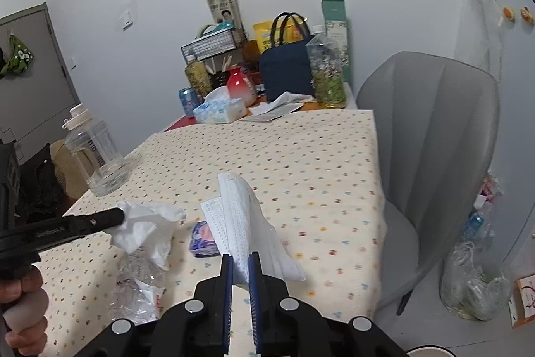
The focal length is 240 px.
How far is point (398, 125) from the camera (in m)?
0.54
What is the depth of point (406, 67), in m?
0.47
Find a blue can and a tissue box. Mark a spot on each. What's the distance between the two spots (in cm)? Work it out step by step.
Blue can: at (189, 97), depth ~ 79.2 cm
Tissue box: at (227, 110), depth ~ 62.8 cm
Gap in the image plane ~ 18.9 cm
Depth gap = 79.2 - 62.8 = 16.4 cm
Distance = sqrt(gap in the image plane**2 + depth gap**2) = sqrt(18.9**2 + 16.4**2) = 25.0 cm
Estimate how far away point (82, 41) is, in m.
1.14
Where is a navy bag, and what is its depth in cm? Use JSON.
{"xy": [283, 64], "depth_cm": 61.2}
